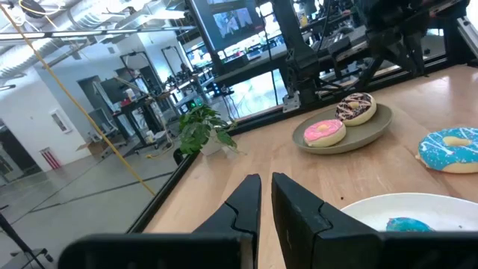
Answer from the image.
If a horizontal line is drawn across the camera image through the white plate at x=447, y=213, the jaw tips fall above it.
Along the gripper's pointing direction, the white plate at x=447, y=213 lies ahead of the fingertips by 0.11 metres.
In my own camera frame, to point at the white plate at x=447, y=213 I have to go down.
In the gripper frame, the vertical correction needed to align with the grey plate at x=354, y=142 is 0.09 metres down.
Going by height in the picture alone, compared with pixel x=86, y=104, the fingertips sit lower.
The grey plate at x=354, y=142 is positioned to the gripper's right.
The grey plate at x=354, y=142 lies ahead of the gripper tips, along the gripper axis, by 0.29 metres.
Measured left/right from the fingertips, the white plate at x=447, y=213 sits 0.20 metres to the right.
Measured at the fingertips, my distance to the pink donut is 0.39 metres.
